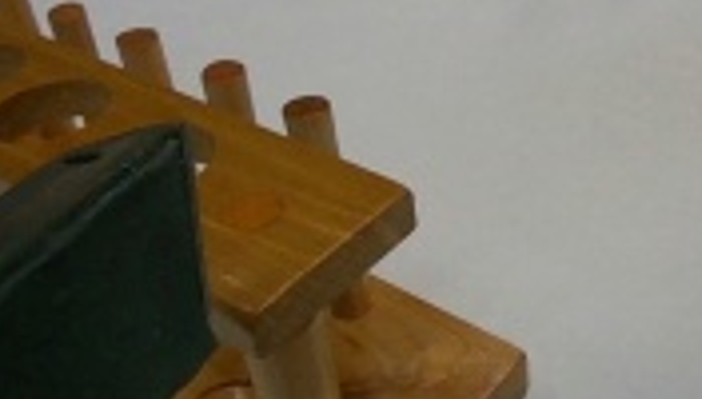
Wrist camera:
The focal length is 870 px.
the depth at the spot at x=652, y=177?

Approximately 26.4cm.

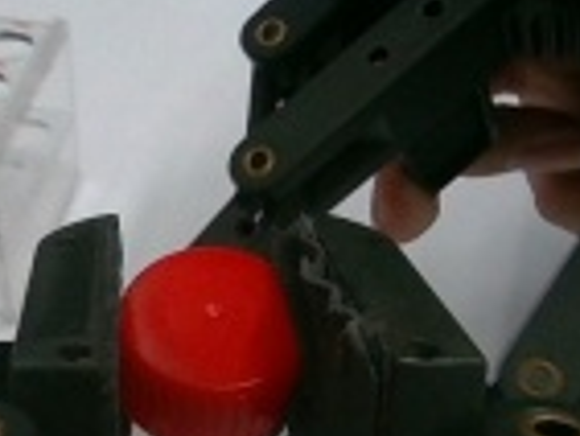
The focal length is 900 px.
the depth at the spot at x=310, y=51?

Approximately 15.4cm.

